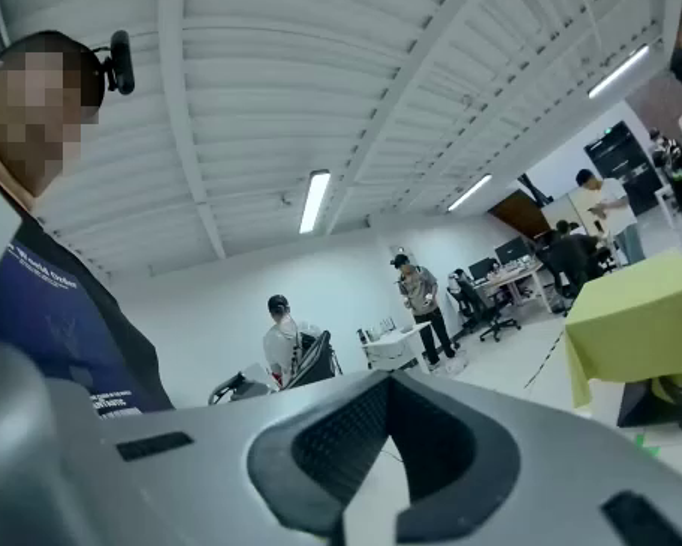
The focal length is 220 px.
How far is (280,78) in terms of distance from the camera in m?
1.415

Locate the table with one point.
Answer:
(646,313)

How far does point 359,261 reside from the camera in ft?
13.403

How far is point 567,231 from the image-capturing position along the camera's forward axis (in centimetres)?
197.0

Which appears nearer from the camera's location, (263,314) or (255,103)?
(255,103)

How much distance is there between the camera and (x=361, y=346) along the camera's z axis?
3.561 meters

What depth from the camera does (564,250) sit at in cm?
175.8

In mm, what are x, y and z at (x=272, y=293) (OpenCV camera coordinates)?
(-1055, 322, 3535)

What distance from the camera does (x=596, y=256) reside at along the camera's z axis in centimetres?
156.9

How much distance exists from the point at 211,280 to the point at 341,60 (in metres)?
3.281

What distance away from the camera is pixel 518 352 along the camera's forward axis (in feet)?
6.937

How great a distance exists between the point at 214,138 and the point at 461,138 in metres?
3.050

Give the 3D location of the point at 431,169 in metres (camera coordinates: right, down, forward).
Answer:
(1.444, -1.720, 3.321)

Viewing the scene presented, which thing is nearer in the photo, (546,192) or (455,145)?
(455,145)

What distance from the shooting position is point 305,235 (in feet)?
13.005

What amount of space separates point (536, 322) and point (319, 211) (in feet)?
12.428

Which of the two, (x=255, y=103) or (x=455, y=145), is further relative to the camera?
(x=455, y=145)

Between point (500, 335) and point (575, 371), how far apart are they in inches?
104.03
